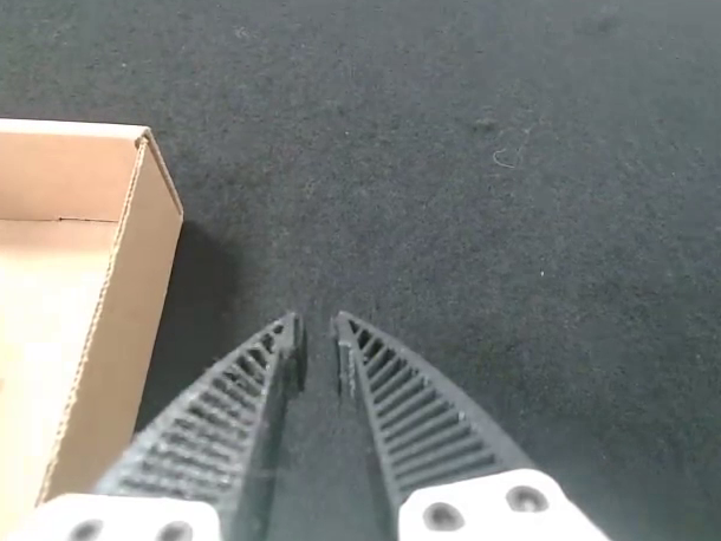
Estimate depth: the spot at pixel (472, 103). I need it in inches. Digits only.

10.0

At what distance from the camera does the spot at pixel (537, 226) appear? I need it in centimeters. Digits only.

21.9

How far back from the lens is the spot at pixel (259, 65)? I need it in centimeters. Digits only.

26.5

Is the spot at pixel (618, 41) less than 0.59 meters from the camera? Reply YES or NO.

YES

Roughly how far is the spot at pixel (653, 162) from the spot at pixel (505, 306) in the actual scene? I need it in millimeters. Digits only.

102

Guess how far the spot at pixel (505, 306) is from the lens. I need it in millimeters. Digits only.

201

